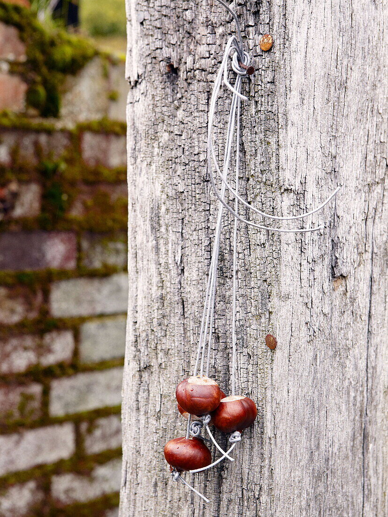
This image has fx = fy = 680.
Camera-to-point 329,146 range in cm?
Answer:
43.8
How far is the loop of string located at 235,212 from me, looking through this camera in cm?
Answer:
44.0
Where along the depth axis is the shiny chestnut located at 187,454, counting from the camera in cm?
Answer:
42.9
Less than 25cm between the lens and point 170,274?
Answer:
Nope.
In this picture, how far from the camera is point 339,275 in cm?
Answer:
44.4
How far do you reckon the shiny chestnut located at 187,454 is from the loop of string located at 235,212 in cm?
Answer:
15.7
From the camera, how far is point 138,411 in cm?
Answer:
47.5
